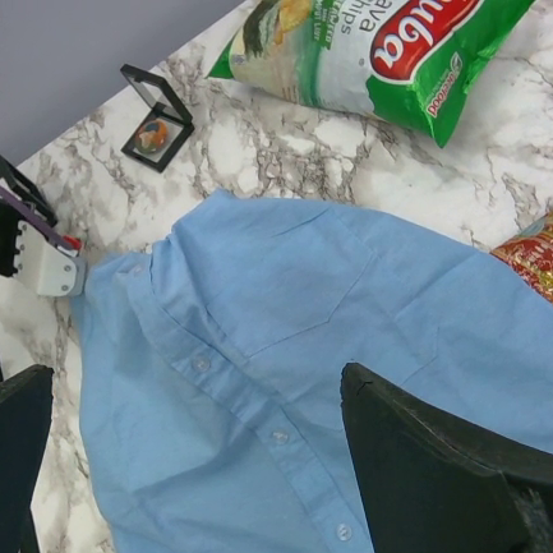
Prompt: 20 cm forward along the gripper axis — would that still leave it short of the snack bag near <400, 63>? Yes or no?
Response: yes

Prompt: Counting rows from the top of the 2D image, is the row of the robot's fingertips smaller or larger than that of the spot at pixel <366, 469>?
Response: smaller

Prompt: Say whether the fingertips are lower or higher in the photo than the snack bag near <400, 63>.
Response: lower

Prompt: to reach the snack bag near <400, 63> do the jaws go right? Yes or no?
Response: yes

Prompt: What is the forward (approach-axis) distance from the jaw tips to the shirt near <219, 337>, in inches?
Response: roughly 4.9 in

